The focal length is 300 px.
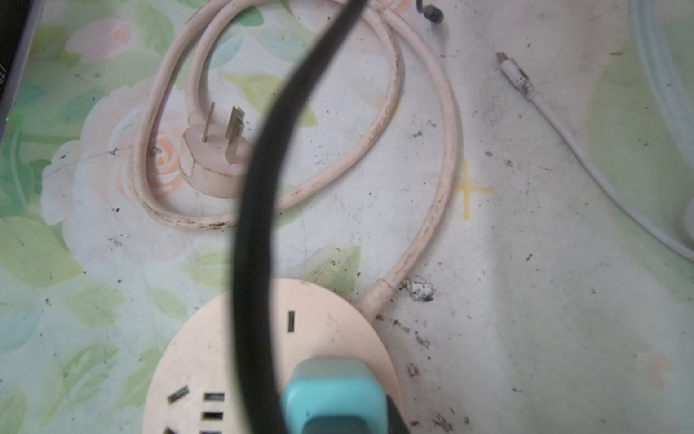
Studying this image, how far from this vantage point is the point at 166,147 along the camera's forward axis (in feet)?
0.577

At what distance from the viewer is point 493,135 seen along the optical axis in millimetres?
182

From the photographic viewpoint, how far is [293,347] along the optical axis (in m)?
0.114

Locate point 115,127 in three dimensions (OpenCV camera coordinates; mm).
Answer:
(-140, -50, 180)

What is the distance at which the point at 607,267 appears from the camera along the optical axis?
0.523 feet

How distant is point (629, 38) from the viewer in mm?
206

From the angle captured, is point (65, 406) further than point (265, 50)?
No

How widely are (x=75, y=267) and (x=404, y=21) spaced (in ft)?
0.769

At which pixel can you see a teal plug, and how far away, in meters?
(335, 390), 0.073 meters

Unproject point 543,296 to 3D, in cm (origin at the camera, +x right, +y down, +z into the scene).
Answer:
(9.8, 3.8, 15.4)

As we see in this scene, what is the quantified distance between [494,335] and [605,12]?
8.27 inches

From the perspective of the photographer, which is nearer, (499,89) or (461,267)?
(461,267)

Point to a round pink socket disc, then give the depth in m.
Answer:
(199, 376), 0.112 m

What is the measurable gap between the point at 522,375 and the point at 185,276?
173 millimetres

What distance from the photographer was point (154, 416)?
0.107 meters

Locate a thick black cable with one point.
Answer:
(255, 217)

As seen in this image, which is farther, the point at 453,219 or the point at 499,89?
the point at 499,89

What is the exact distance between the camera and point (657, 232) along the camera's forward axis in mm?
162

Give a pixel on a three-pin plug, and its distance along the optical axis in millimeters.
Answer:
(216, 152), 147 millimeters

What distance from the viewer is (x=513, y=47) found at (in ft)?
0.665

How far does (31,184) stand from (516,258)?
0.273 m
